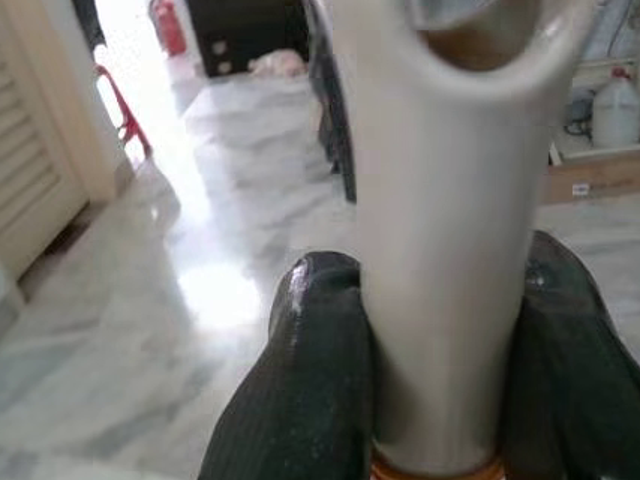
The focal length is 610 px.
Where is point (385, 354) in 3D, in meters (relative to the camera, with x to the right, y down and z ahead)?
(0.008, 0.014, 0.076)

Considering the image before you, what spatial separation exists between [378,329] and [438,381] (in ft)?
0.034

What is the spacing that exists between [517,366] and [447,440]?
0.047ft

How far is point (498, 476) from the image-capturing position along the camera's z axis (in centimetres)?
8.7

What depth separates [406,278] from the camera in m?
0.070

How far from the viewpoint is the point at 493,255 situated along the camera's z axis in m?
0.069

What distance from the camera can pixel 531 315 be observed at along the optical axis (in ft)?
0.250

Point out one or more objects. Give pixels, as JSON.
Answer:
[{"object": "cream broom handle", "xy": [450, 113]}]

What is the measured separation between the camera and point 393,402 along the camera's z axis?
0.078 m

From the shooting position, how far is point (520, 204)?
0.220ft

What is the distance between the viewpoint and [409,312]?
0.236 feet

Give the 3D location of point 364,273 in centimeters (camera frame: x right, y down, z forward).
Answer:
(0.5, 0.4, 7.5)

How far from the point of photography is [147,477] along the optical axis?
1.090 meters

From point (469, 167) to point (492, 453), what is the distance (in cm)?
4.7

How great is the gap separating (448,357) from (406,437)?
14mm
